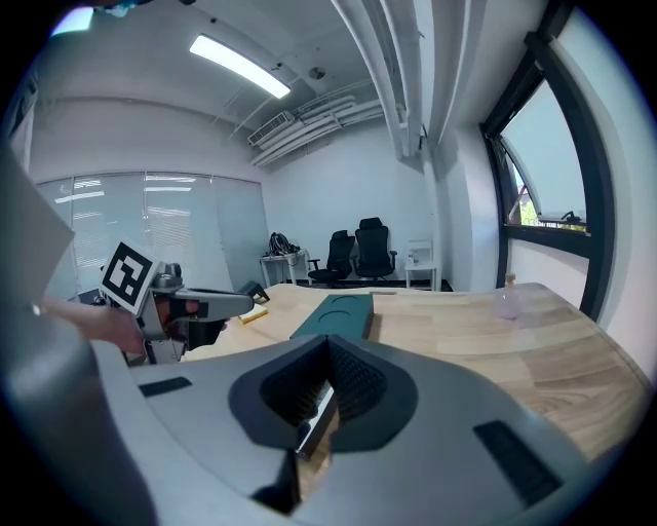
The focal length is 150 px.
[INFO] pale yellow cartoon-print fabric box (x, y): can't see any pale yellow cartoon-print fabric box
[INFO] range offset the spot at (x=206, y=143) behind the box near (x=338, y=314): 153 cm
